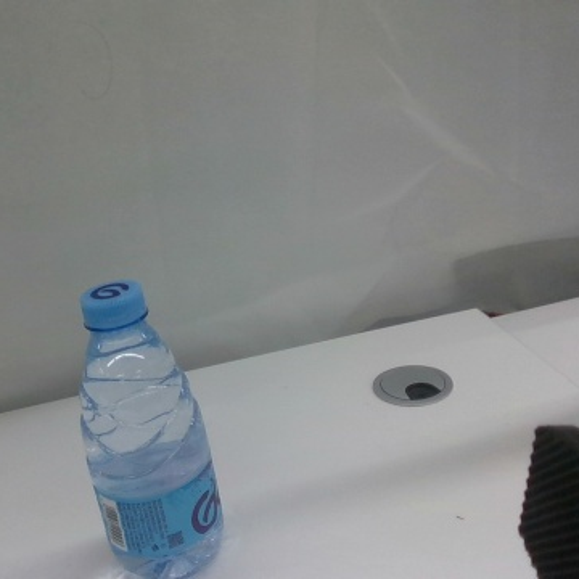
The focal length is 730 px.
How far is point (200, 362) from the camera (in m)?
0.672
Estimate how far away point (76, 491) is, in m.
0.507
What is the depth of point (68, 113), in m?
0.561
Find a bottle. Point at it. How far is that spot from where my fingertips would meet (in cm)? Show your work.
Where the fingertips would meet: at (236, 490), depth ~ 11.9 cm
Bottle: at (143, 431), depth ~ 37.2 cm
Ahead = object depth - fingertip depth = 37.2 - 11.9 = 25.3 cm
Right of the fingertips ~ -3.2 cm
Down from the fingertips ~ 3.9 cm
Total distance = sqrt(ahead**2 + right**2 + down**2) = sqrt(25.3**2 + (-3.2)**2 + 3.9**2) = 25.8 cm
